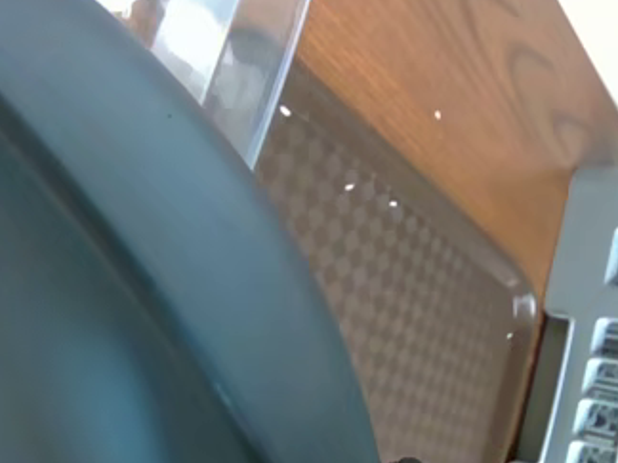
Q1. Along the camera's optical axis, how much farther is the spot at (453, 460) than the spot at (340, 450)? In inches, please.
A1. The spot at (453, 460) sits 17.0 inches further back.

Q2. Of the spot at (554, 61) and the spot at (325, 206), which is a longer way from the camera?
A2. The spot at (554, 61) is deeper.

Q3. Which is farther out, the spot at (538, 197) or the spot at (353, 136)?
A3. The spot at (538, 197) is the more distant one.

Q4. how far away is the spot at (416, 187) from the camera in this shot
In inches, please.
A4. Depth: 17.5 inches.

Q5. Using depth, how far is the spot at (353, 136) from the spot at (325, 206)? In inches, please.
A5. Straight line: 1.9 inches.

